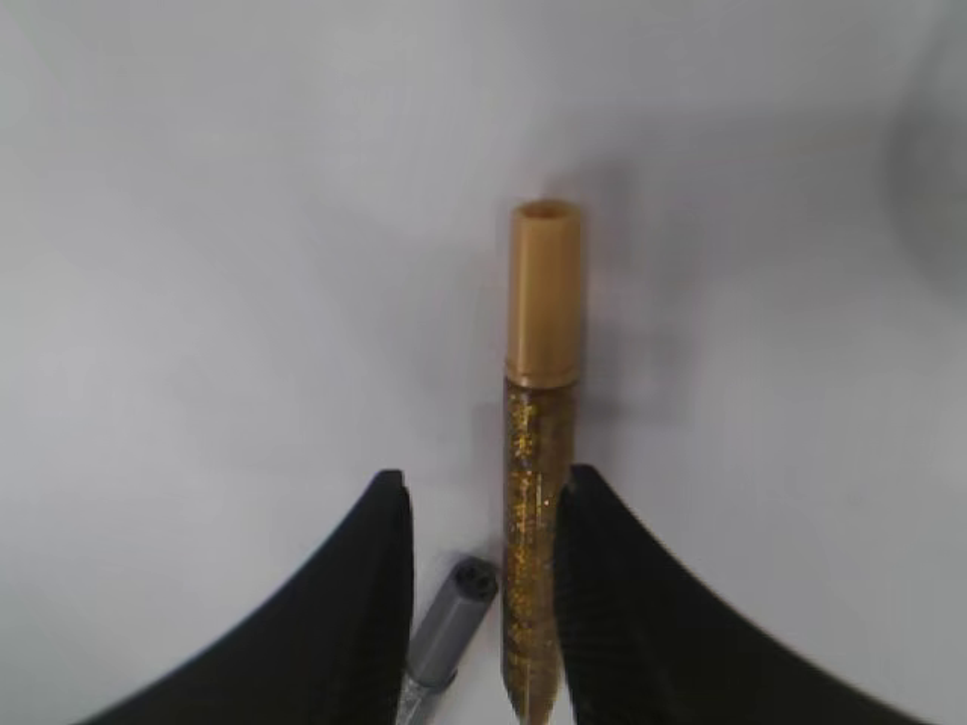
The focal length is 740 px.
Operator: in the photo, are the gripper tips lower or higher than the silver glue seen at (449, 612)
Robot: In the photo, the gripper tips appear higher than the silver glue seen at (449, 612).
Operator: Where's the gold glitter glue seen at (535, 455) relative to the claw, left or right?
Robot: Right!
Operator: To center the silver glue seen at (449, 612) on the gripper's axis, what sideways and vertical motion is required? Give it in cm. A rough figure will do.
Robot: Shift 1 cm to the left and 5 cm down.
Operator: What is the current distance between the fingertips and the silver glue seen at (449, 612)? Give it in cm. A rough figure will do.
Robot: 6 cm, roughly.
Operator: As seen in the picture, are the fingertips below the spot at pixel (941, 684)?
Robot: No.
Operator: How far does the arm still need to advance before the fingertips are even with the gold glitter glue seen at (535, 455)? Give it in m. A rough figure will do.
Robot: 0.02 m.
